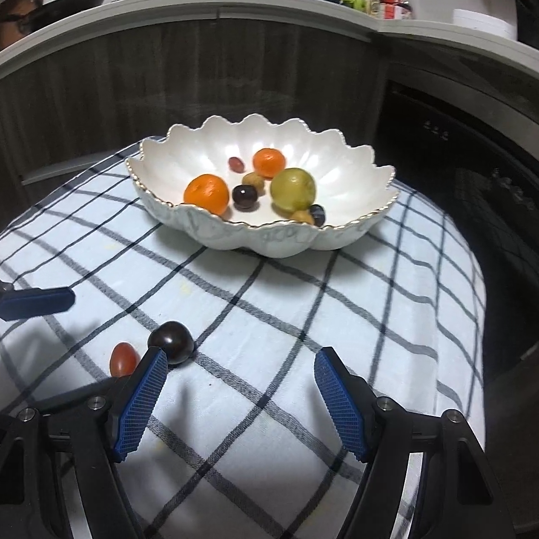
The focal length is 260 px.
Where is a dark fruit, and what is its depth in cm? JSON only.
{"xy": [171, 336], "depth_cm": 15.3}
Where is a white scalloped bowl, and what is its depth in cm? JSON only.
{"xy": [356, 193], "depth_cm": 27.2}
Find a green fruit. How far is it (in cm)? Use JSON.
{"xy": [292, 188], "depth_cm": 23.9}
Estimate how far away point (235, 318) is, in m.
0.189
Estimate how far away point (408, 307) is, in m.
0.192
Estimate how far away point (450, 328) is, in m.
0.172
